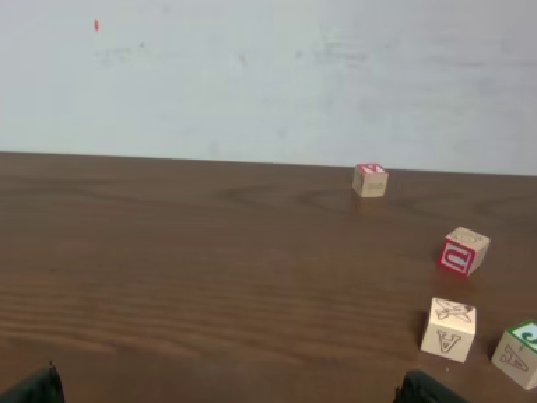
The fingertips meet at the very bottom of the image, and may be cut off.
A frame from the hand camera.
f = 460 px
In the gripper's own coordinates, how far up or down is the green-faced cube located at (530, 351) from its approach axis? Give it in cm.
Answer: down by 12.5 cm
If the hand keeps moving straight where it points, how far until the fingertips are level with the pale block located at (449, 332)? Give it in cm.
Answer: 17.8 cm
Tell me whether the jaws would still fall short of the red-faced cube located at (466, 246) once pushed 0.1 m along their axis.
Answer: yes
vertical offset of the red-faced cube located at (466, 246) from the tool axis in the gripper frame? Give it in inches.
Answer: down by 4.3 in
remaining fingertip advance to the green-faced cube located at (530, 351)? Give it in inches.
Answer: 6.2 in
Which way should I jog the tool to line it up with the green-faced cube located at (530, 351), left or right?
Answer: right
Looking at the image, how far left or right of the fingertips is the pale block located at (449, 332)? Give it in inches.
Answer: right by 5.9 in
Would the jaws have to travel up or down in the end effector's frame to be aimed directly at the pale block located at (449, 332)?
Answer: down
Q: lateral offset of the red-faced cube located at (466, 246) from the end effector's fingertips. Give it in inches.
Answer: right by 8.0 in
